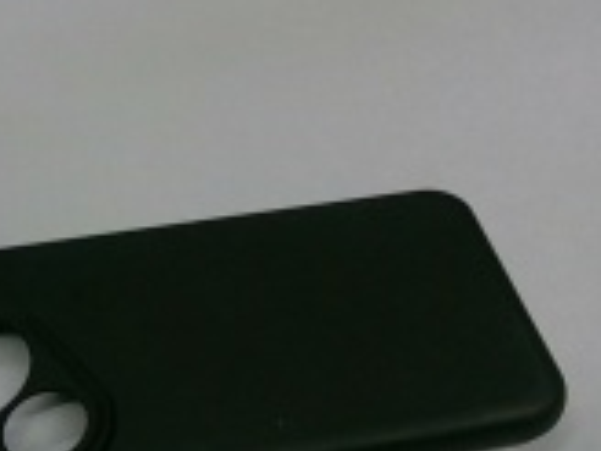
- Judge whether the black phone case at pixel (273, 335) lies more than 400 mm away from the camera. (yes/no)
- no
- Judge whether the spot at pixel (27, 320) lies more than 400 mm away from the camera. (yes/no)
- no
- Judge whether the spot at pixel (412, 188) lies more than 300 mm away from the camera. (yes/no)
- no
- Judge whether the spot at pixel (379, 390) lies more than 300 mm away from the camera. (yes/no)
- no
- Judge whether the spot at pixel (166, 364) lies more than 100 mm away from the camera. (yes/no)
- yes
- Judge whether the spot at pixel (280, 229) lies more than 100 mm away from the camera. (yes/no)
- yes
